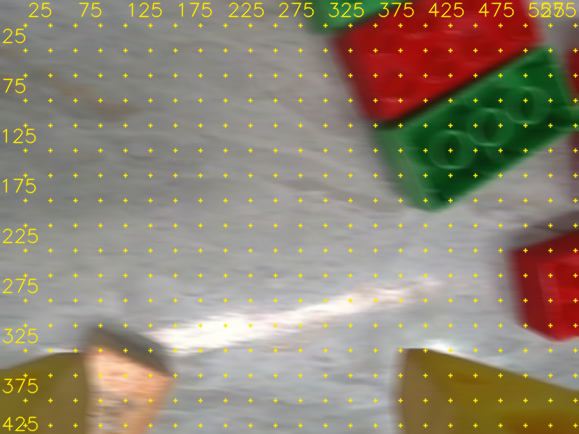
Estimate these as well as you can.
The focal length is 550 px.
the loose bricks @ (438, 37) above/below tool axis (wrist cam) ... 1.3 inches up
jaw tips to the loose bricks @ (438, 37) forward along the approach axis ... 4.6 inches
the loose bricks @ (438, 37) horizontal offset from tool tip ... 2.6 inches to the right
